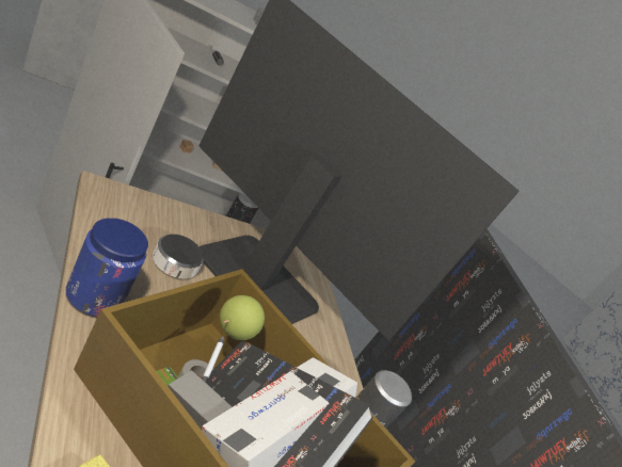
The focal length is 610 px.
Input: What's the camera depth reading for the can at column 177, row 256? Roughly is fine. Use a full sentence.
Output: Relative to the camera, the can at column 177, row 256 sits at a depth of 103 centimetres.
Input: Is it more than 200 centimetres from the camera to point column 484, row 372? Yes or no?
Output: No.
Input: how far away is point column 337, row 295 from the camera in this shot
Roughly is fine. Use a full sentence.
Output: From where the picture was taken, point column 337, row 295 is about 242 centimetres away.
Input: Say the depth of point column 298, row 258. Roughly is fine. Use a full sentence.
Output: From the lens, point column 298, row 258 is about 128 centimetres away.
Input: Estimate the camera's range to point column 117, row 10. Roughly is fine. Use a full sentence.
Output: The camera is separated from point column 117, row 10 by 153 centimetres.
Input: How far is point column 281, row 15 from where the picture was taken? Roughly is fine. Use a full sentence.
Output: The camera sees point column 281, row 15 at a depth of 102 centimetres.
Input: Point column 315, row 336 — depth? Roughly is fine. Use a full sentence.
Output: The camera is separated from point column 315, row 336 by 111 centimetres.
